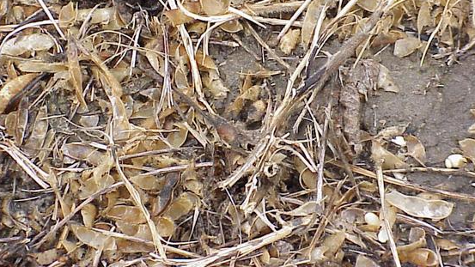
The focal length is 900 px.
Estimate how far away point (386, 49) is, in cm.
48.4
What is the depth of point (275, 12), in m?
0.49
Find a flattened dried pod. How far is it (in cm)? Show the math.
Pixel: (419, 206)
Endpoints: (385, 197), (451, 212)
Span in pixels = √((451 − 385)² + (212 − 197)²) = 68 px
Real span ≈ 3.5 cm
Depth = focal length × real span / span in pixels = 900 × 3.5 / 68 = 46.3 cm
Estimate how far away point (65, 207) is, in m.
0.50
